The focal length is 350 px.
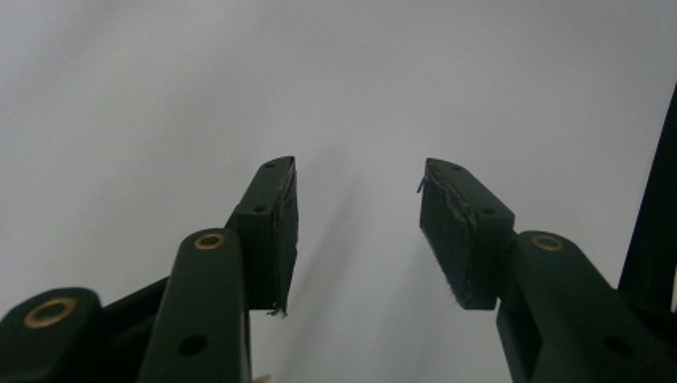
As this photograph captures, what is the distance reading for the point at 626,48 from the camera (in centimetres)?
19.8

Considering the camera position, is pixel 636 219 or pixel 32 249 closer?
pixel 32 249

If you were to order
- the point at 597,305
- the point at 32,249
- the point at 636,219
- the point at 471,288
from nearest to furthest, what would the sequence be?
the point at 597,305, the point at 471,288, the point at 32,249, the point at 636,219

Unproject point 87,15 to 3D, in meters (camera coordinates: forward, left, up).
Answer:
(0.174, 0.128, 0.090)

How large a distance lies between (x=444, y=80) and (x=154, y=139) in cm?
14.8

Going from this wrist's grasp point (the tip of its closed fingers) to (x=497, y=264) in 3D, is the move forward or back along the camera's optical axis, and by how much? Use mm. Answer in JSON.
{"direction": "back", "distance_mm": 30}

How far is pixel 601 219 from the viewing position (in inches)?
6.70

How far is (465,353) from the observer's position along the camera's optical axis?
0.487 ft

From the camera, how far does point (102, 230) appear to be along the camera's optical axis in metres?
0.149

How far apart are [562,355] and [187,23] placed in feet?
0.666

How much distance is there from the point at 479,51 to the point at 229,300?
0.187 m

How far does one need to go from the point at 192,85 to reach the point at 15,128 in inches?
3.14

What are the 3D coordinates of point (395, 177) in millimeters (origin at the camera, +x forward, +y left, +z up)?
(166, -27, 7)

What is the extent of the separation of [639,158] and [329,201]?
16.5 cm

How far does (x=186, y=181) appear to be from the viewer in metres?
0.157

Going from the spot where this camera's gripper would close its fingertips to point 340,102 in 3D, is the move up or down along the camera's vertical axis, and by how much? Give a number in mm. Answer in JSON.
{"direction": "up", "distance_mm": 40}

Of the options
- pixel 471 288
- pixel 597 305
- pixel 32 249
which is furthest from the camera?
pixel 32 249

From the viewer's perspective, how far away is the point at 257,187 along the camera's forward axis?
93mm

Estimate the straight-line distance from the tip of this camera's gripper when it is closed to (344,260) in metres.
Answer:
0.059

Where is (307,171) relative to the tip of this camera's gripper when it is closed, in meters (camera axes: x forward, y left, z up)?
(0.056, 0.019, 0.005)

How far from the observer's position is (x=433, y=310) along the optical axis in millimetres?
152

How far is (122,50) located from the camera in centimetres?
17.1

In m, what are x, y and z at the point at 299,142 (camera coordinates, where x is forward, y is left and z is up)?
(0.167, 0.019, 0.024)

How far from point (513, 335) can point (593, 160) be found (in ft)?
0.501

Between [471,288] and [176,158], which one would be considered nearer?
[471,288]

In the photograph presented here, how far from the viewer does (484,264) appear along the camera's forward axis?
7.8 centimetres

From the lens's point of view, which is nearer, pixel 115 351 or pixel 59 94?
pixel 115 351
